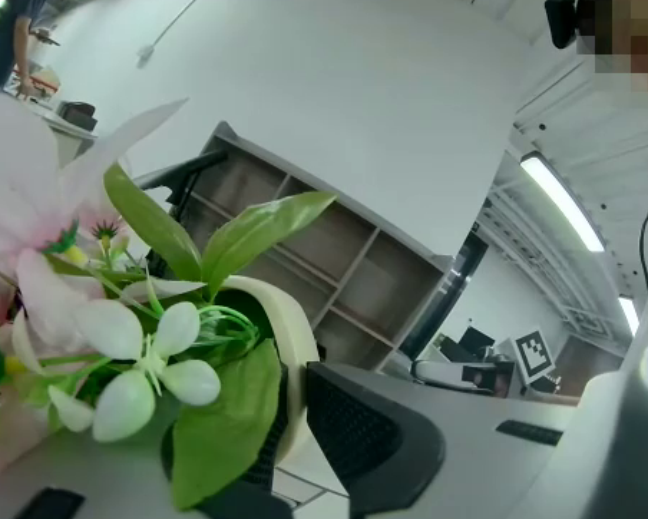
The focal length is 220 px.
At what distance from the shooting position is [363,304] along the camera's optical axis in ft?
2.57

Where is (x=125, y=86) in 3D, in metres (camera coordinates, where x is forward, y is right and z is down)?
(0.750, -1.145, -1.050)

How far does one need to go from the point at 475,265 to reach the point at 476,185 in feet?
11.26

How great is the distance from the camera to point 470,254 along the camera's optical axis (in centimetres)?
349.4

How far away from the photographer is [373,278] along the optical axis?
776 mm

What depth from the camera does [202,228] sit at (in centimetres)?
76.5

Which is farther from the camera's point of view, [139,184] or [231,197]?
[231,197]

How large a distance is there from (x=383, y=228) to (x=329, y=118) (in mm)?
509

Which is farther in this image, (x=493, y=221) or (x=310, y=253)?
(x=493, y=221)

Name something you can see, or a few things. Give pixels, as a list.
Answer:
- flowers (118, 362)

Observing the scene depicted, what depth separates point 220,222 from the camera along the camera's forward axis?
0.75 meters

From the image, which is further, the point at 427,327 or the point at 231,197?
the point at 427,327

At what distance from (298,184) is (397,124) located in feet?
1.60

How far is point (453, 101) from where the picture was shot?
2.480 ft

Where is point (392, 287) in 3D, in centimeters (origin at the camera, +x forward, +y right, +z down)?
(77.7, 24.7, 10.1)

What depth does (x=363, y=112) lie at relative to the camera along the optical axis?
0.77m

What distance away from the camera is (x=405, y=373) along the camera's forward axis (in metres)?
3.13

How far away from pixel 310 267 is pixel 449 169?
0.67 m
